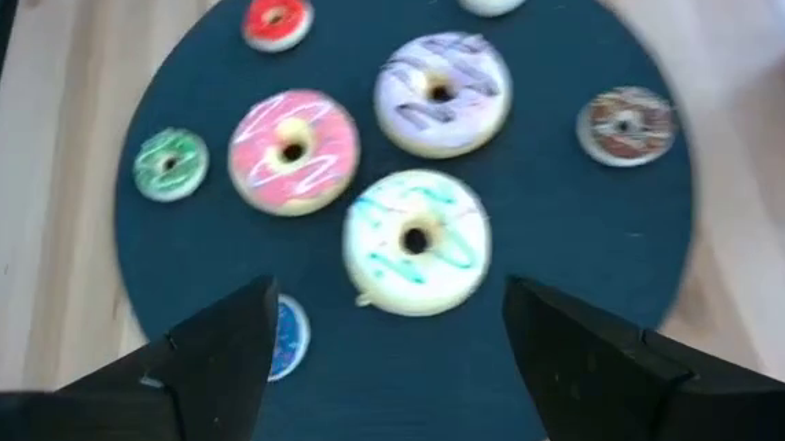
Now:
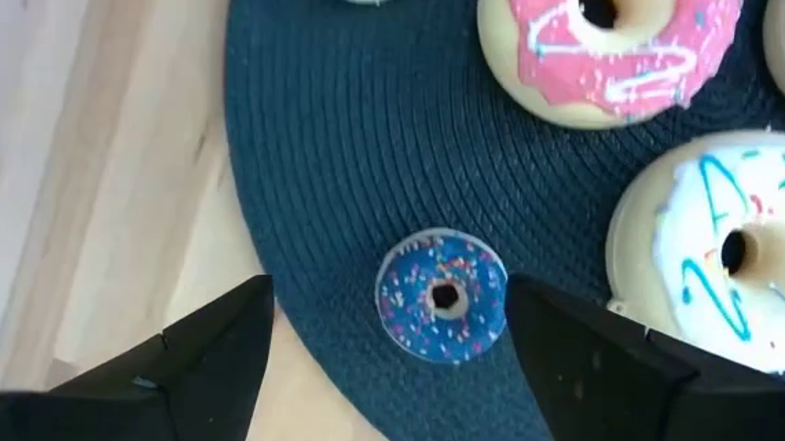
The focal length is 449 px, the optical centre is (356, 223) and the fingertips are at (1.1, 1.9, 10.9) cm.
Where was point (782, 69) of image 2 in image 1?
[400, 143]
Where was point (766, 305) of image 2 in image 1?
[427, 260]
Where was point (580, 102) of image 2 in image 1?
[288, 199]
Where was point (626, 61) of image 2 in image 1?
[300, 171]
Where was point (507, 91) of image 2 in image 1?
[261, 210]
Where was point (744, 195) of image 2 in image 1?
[384, 209]
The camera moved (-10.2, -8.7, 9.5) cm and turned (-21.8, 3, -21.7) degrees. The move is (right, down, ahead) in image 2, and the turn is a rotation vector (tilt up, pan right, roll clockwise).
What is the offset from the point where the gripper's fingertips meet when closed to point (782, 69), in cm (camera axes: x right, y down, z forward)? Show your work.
Match in image 1: (400, 143)
Lens distortion: small
Corrected for the turn = (400, 143) rotated by (21.8, -3, 21.7) degrees = (447, -28)
Disparity in x = 447 − 782 = -335 px
Pixels from centre = 447 − 356 = 91 px
Depth = (focal length × move right − pixels from centre × move ahead) / disparity = (449 × (-10.2) − 91 × 9.5) / (-335) = (-4579.8 − 864.5) / (-335) = -5444.3 / (-335) = 16.3 cm
Right of the camera ≈ 15.7 cm
Down from the camera ≈ -5.6 cm
Offset = (right, down, depth) − fingertips = (15.7, -5.6, 16.3) − (1.1, 1.9, 10.9) = (14.6, -7.5, 5.4) cm
If I closed now, would that point be between the fingertips? no
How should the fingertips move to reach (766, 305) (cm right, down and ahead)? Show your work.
Match in image 1: (427, 260)
Lens distortion: small
Corrected for the turn = (427, 260) rotated by (21.8, -3, 21.7) degrees = (419, 110)
Disparity in x = 419 − 766 = -347 px
Pixels from centre = 419 − 356 = 63 px
Depth = (focal length × move right − pixels from centre × move ahead) / disparity = (449 × (-10.2) − 63 × 9.5) / (-347) = (-4579.8 − 598.5) / (-347) = -5178.3 / (-347) = 14.9 cm
Right of the camera ≈ 13.8 cm
Down from the camera ≈ 2.8 cm
Offset = (right, down, depth) − fingertips = (13.8, 2.8, 14.9) − (1.1, 1.9, 10.9) = (12.7, 0.9, 4.0) cm
If I closed now, would that point be between the fingertips? no
